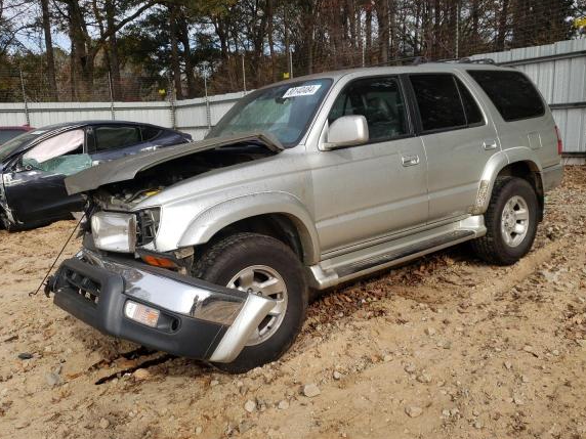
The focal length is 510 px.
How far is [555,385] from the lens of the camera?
9.19 feet

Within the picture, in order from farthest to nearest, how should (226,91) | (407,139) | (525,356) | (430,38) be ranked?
1. (226,91)
2. (430,38)
3. (407,139)
4. (525,356)

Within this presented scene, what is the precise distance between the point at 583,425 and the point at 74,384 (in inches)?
109

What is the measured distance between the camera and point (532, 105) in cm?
505

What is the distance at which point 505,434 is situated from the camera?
2419mm

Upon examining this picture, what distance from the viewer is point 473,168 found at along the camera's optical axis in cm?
433

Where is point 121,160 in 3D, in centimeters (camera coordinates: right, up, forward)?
(-110, 38, 329)

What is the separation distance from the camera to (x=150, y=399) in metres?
2.87

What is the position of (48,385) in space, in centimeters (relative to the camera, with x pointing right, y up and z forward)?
(-148, -100, 309)

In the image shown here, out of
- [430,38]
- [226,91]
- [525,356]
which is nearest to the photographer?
[525,356]

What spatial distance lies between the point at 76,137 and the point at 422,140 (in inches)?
211

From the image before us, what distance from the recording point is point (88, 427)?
2.65 meters

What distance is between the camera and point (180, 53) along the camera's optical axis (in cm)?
3097

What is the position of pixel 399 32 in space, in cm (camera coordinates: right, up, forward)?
(344, 608, 1669)

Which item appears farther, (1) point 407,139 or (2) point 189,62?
(2) point 189,62

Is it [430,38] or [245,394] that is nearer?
[245,394]

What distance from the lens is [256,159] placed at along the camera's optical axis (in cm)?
332

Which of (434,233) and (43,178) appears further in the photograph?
(43,178)

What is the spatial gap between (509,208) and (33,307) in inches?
167

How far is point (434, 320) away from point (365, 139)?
4.68 ft

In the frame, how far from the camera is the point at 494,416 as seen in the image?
8.37 ft

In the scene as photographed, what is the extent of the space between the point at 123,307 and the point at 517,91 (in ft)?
13.7

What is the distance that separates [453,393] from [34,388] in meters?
2.44
